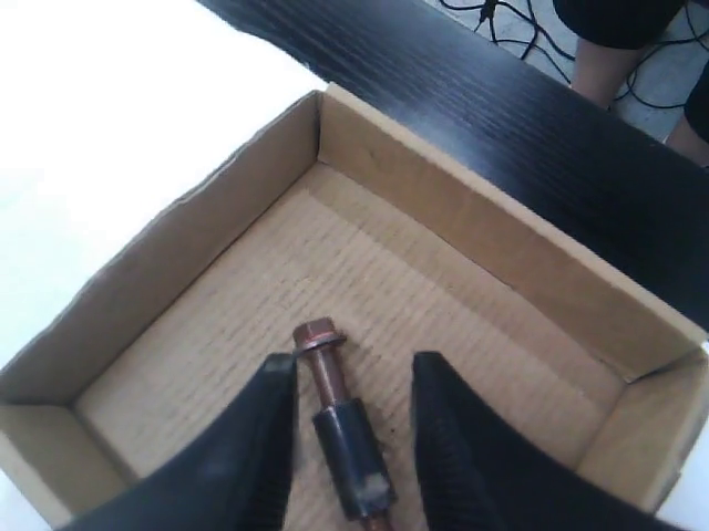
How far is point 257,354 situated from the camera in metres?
0.199

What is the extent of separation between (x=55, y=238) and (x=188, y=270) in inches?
2.26

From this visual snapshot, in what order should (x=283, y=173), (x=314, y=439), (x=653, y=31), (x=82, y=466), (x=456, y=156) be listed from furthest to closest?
1. (x=653, y=31)
2. (x=456, y=156)
3. (x=283, y=173)
4. (x=314, y=439)
5. (x=82, y=466)

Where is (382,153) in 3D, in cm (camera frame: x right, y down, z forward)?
(1.0, -3.3, 20.2)

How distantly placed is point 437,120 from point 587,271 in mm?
103

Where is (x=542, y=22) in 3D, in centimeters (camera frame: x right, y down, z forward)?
(43.4, -50.6, 126.5)

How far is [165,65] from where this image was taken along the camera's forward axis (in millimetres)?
252

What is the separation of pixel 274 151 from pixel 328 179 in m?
0.032

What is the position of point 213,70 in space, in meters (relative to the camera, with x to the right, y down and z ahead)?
(-0.065, -0.079, 0.251)

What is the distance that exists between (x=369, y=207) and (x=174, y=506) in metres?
0.169

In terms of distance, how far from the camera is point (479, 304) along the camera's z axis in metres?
0.209

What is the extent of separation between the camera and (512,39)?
1244 mm

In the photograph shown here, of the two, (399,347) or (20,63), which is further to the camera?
(20,63)

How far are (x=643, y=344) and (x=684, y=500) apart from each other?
0.057m

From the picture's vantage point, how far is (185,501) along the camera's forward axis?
6.4 cm

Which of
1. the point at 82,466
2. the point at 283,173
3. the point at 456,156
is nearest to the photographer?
the point at 82,466

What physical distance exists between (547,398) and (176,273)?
0.468 ft

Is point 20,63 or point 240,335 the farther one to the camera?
point 20,63

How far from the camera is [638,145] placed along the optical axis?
245mm

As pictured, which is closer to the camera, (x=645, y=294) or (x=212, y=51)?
(x=645, y=294)

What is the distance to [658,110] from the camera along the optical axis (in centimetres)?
120.3

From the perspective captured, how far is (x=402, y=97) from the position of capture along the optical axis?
0.250 metres

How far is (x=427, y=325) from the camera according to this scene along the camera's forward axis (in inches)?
8.10
